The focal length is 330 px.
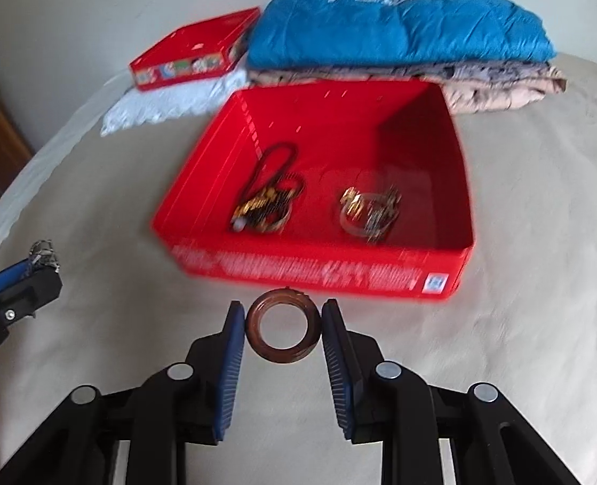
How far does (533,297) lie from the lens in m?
0.220

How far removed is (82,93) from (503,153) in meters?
1.215

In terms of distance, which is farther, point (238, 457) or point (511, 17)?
point (511, 17)

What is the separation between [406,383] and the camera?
0.072 m

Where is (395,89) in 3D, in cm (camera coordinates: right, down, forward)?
(11.1, -17.1, 33.1)

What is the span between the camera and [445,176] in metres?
0.289

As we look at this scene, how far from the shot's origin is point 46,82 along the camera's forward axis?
2.793ft

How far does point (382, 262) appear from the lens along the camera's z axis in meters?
0.211

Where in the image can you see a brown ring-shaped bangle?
[283, 334]

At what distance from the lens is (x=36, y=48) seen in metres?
0.724

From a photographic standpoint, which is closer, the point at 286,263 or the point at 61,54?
the point at 286,263

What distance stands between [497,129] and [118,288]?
1.571 ft

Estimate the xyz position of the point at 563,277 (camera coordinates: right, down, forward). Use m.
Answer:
(0.236, 0.035, 0.221)

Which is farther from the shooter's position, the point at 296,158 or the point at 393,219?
the point at 296,158

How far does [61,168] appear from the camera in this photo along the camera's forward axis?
1.658 feet

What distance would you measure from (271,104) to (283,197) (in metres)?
0.142

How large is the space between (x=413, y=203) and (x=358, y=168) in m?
0.075

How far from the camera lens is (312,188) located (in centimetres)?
33.8
